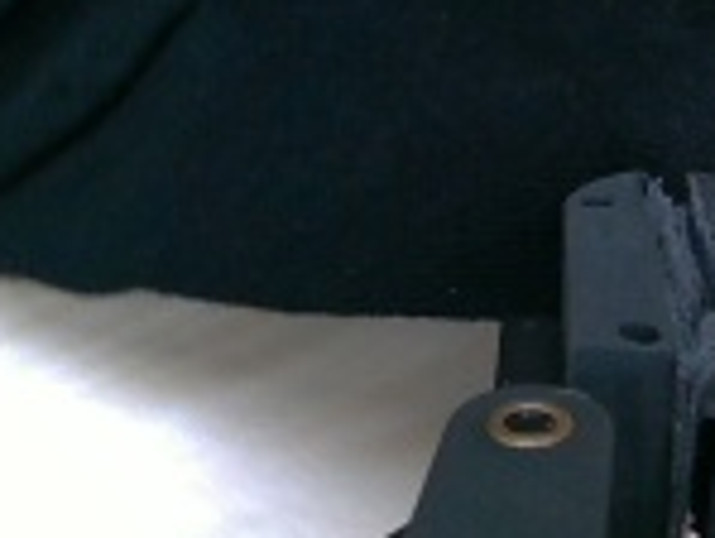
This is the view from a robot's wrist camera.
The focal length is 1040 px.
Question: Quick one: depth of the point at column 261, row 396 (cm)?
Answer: Around 17.9cm.

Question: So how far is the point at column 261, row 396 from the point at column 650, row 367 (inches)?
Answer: Around 4.3in.

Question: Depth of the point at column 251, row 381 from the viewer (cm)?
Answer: Around 18.0cm.

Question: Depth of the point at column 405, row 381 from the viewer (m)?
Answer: Around 0.177m.

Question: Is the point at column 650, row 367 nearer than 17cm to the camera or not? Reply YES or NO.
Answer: YES.

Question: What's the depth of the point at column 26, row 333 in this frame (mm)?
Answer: Around 190mm.

